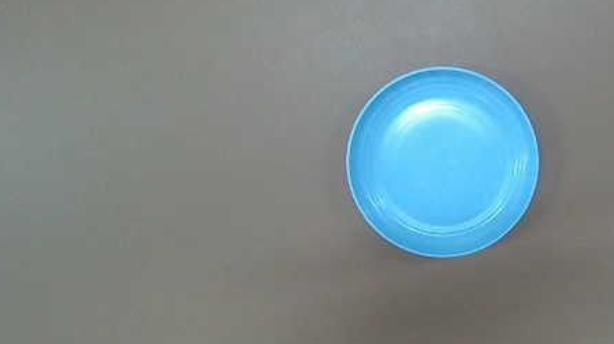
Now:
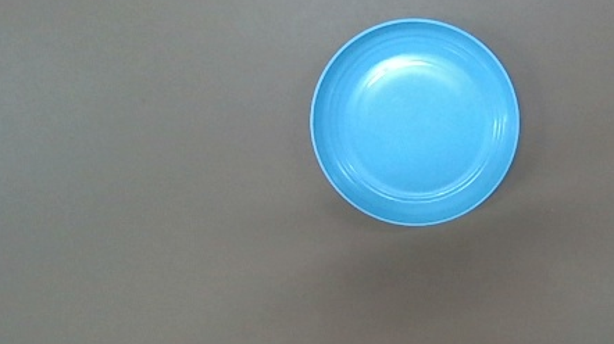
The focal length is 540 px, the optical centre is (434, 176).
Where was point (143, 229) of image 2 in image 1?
[183, 252]
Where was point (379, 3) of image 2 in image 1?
[414, 52]
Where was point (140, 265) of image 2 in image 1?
[178, 287]
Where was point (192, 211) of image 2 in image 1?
[230, 237]
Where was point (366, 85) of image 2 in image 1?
[398, 126]
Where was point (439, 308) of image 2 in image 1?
[458, 339]
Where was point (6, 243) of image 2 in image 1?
[55, 261]
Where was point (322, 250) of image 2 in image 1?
[350, 278]
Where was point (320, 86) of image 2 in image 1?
[357, 125]
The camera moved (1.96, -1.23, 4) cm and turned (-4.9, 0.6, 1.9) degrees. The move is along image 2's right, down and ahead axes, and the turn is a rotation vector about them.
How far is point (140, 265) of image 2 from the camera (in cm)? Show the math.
Match in image 1: (178, 287)
Lens distortion: small
Corrected for the turn = (178, 287) rotated by (4.9, -0.6, -1.9) degrees = (178, 248)
Parallax in x = 178 - 140 = 38 px
Pixels from centre = 178 - 434 = -256 px
Depth = (focal length · move right - pixels from centre · move ahead) / parallax = (540 · 1.96 - (-256) · 4) / 38 = (1058.4 - (-1024)) / 38 = 2082.4 / 38 = 54.8 cm
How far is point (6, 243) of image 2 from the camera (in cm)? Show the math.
Match in image 1: (55, 261)
Lens distortion: too large to triangulate
Estimated depth ≈ 54.8 cm
